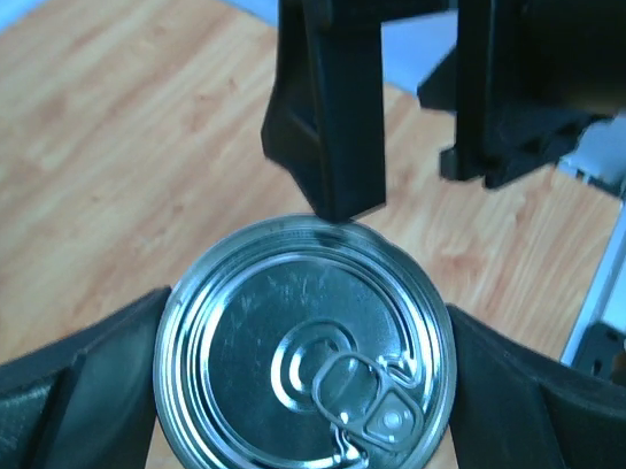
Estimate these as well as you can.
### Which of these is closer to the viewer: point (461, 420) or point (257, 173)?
point (461, 420)

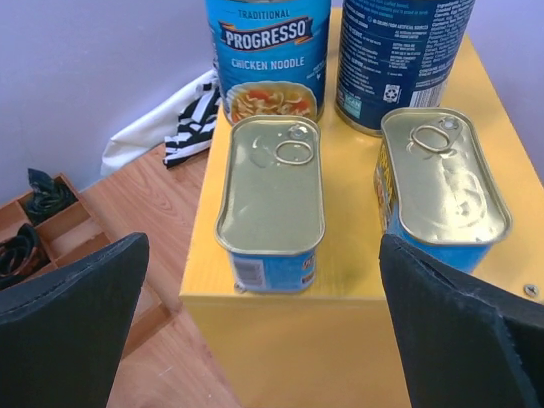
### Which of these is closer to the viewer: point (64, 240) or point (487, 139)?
point (487, 139)

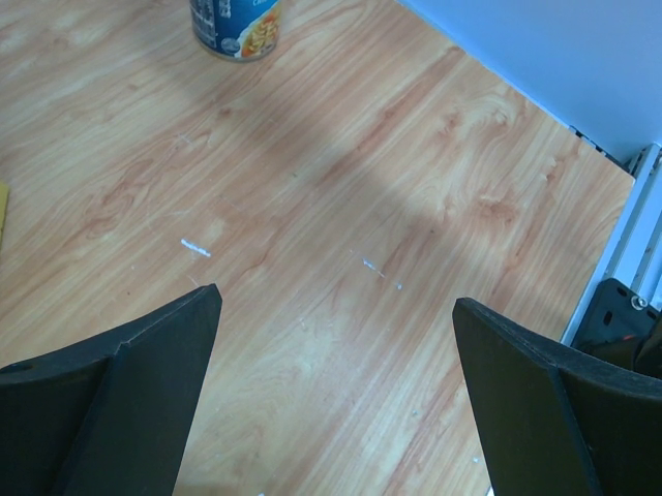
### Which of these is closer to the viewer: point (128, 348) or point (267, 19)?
point (128, 348)

